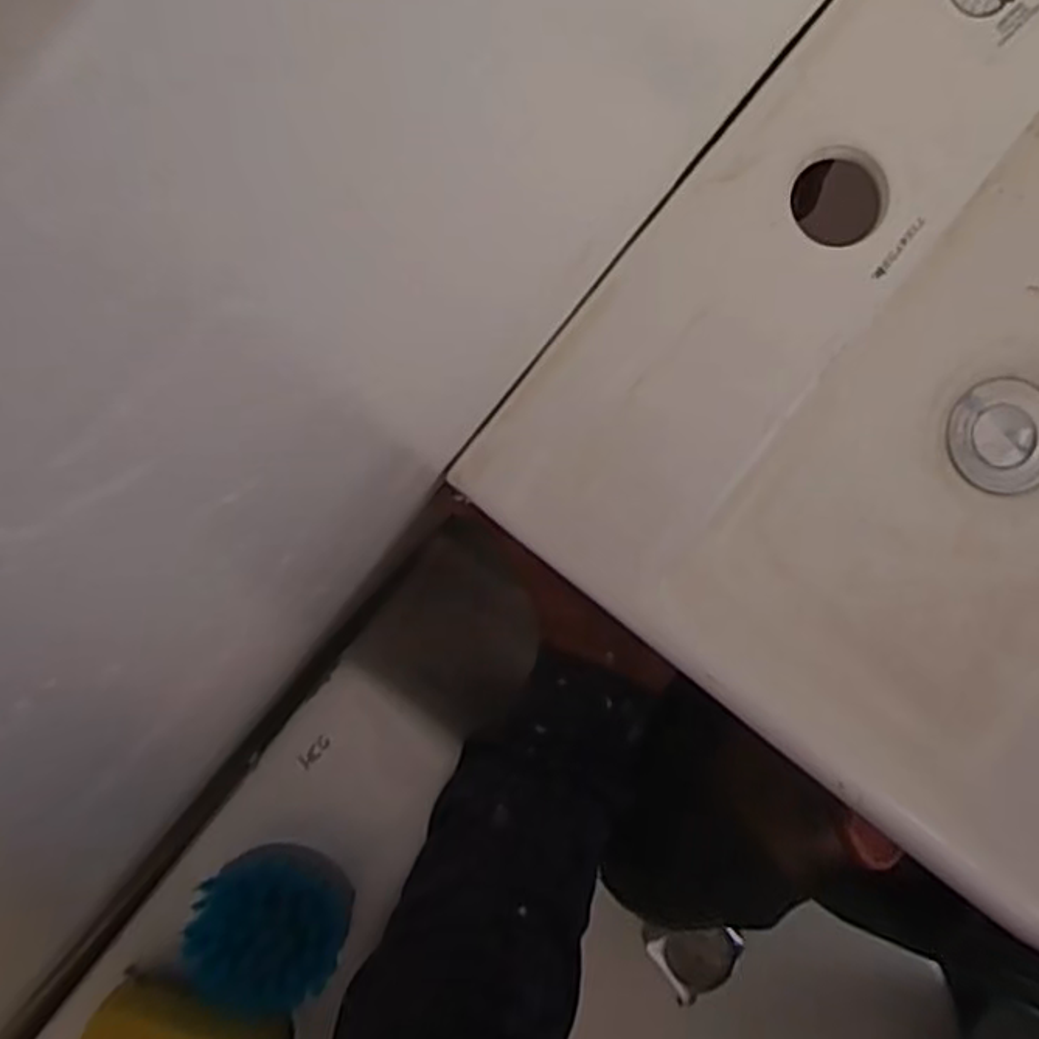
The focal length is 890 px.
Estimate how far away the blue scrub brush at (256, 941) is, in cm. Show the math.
Edge pixels: (183, 929), (349, 929)
True span across the line of sight ≈ 7.1 cm
Apparent span = 349 - 183 = 166 px
Depth = focal length × true span / apparent span = 890 × 7.1 / 166 = 38.1 cm
